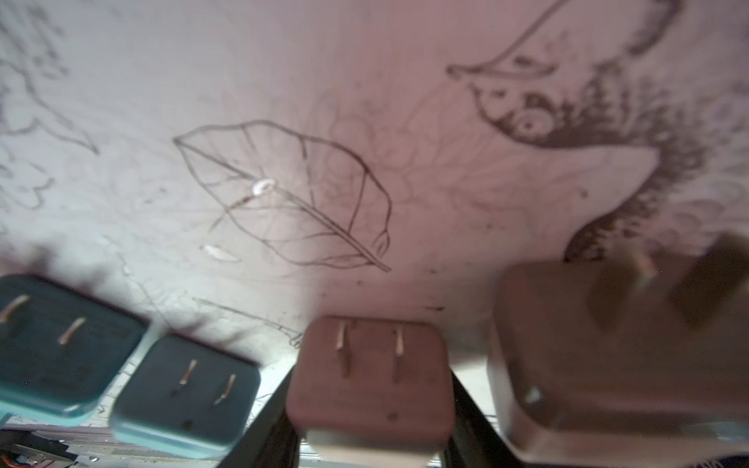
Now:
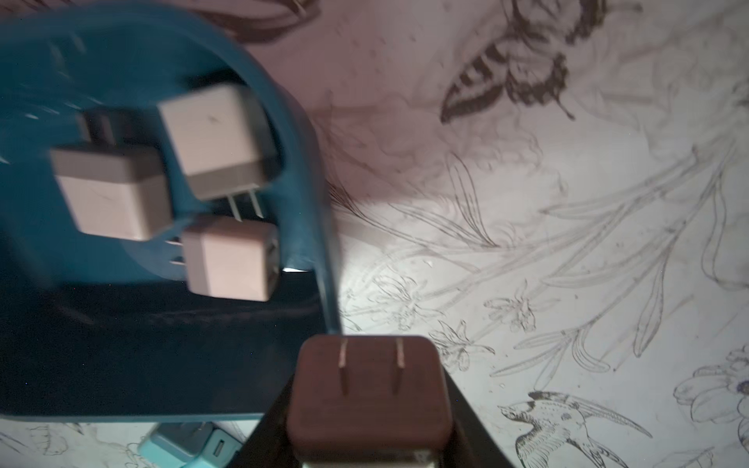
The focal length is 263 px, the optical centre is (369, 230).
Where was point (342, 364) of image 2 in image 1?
moved
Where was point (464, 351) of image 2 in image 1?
out of view
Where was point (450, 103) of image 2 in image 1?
out of view
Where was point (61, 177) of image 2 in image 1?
out of view
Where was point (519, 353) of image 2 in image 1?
out of view
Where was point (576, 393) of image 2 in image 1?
out of view
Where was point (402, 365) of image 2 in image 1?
moved
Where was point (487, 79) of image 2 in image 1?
out of view
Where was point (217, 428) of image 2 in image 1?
out of view
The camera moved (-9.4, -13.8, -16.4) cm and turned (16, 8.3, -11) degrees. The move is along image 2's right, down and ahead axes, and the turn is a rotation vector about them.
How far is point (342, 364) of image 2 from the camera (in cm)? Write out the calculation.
Match in image 1: it moved, so can't triangulate
Depth ≈ 6.9 cm
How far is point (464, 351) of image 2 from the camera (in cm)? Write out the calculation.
Match in image 1: out of view, so can't triangulate
Depth ≈ 19.1 cm
